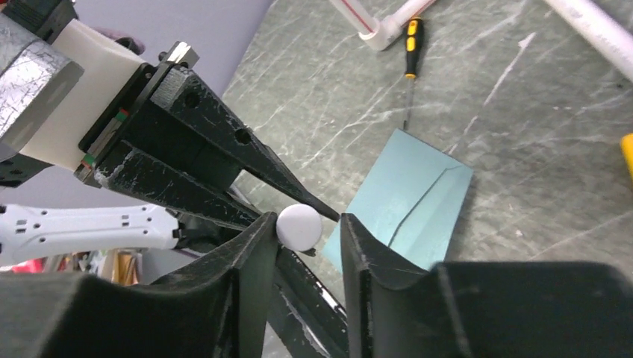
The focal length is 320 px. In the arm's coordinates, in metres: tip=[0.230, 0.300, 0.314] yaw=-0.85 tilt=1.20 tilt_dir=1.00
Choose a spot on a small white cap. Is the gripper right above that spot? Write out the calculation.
Small white cap: at (299, 227)
Where the gripper would land: (309, 218)
Gap right in the picture ≈ 0.003 m
Gap up in the picture ≈ -0.005 m
Picture right, in the arm's axes = (cos(yaw), sin(yaw)) = (cos(-0.85), sin(-0.85)) = (0.660, -0.751)
Picture up, in the arm's axes = (-sin(yaw), cos(yaw)) = (0.751, 0.660)
Move = gap right × picture right + gap up × picture up = 0.003 × (0.660, -0.751) + (-0.005) × (0.751, 0.660) = (-0.002, -0.006) m
Goal = tip + move = (0.230, 0.300) + (-0.002, -0.006) = (0.228, 0.294) m
Length of the move = √((-0.002)² + (-0.006)²) = 0.006 m
Lined up (within 0.02 m)? 0.006 < 0.02, so yes
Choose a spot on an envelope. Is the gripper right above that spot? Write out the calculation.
Envelope: at (407, 201)
Where the gripper would land: (309, 218)
Gap right in the picture ≈ -0.069 m (as if seen from straight overhead; perspective puts the point's pixel right of the landing spot)
Gap up in the picture ≈ 0.055 m
Picture right, in the arm's axes = (cos(yaw), sin(yaw)) = (cos(-0.85), sin(-0.85)) = (0.660, -0.751)
Picture up, in the arm's axes = (-sin(yaw), cos(yaw)) = (0.751, 0.660)
Move = gap right × picture right + gap up × picture up = -0.069 × (0.660, -0.751) + 0.055 × (0.751, 0.660) = (-0.004, 0.088) m
Goal = tip + move = (0.230, 0.300) + (-0.004, 0.088) = (0.226, 0.388) m
Length of the move = √((-0.004)² + 0.088²) = 0.088 m
Lined up (within 0.02 m)? 0.088 ≥ 0.02, so no
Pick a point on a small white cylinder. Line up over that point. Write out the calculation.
Small white cylinder: at (610, 37)
Where the gripper would land: (309, 218)
Gap right in the picture ≈ 0.160 m
Gap up in the picture ≈ 0.194 m
Picture right, in the arm's axes = (cos(yaw), sin(yaw)) = (cos(-0.85), sin(-0.85)) = (0.660, -0.751)
Picture up, in the arm's axes = (-sin(yaw), cos(yaw)) = (0.751, 0.660)
Move = gap right × picture right + gap up × picture up = 0.160 × (0.660, -0.751) + 0.194 × (0.751, 0.660) = (0.251, 0.008) m
Goal = tip + move = (0.230, 0.300) + (0.251, 0.008) = (0.481, 0.308) m
Length of the move = √(0.251² + 0.008²) = 0.251 m
Already lined up (within 0.02 m)? 0.251 ≥ 0.02, so no
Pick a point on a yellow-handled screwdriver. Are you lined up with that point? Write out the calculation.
Yellow-handled screwdriver: at (414, 29)
Where the gripper would land: (309, 218)
Gap right in the picture ≈ -0.032 m (as if seen from straight overhead; perspective puts the point's pixel right of the landing spot)
Gap up in the picture ≈ 0.289 m
Picture right, in the arm's axes = (cos(yaw), sin(yaw)) = (cos(-0.85), sin(-0.85)) = (0.660, -0.751)
Picture up, in the arm's axes = (-sin(yaw), cos(yaw)) = (0.751, 0.660)
Move = gap right × picture right + gap up × picture up = -0.032 × (0.660, -0.751) + 0.289 × (0.751, 0.660) = (0.196, 0.215) m
Goal = tip + move = (0.230, 0.300) + (0.196, 0.215) = (0.426, 0.515) m
Length of the move = √(0.196² + 0.215²) = 0.291 m
Lined up (within 0.02 m)? 0.291 ≥ 0.02, so no
